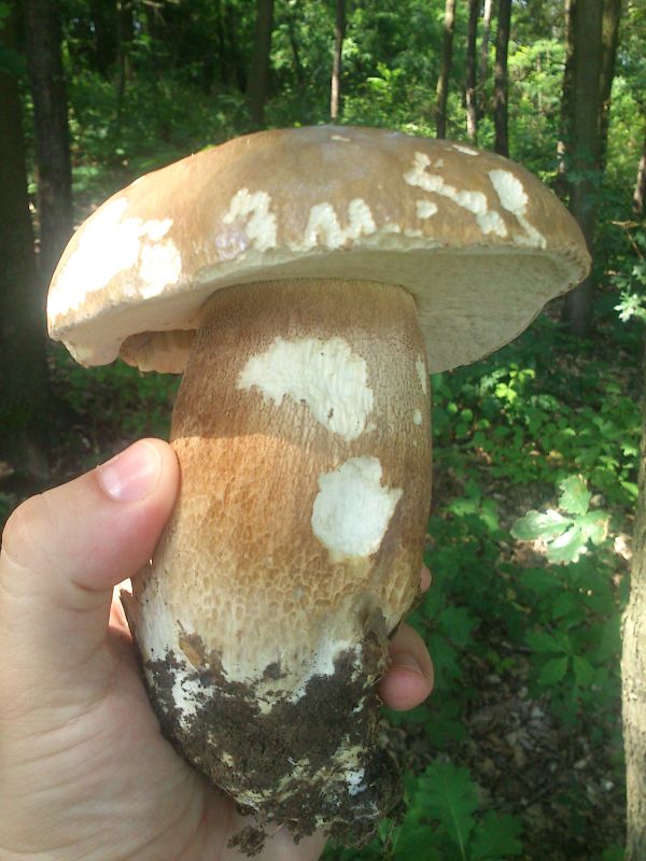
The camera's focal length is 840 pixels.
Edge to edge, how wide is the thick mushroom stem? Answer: 6.3 cm
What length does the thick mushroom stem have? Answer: 13.3 cm
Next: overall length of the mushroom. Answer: 16.9 cm
